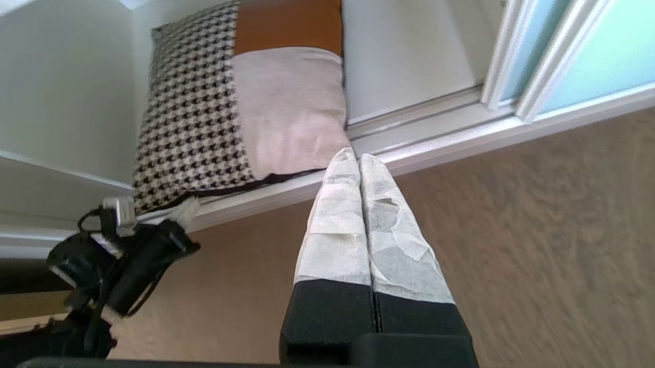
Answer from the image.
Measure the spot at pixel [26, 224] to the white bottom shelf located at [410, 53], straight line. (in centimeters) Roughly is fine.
71

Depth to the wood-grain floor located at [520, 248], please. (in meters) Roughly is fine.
0.62

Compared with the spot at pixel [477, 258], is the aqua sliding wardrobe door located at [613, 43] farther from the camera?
No

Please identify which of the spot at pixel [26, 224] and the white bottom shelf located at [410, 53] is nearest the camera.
spot at pixel [26, 224]

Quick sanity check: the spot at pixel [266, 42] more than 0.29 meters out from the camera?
Yes

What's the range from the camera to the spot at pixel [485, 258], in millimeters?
633

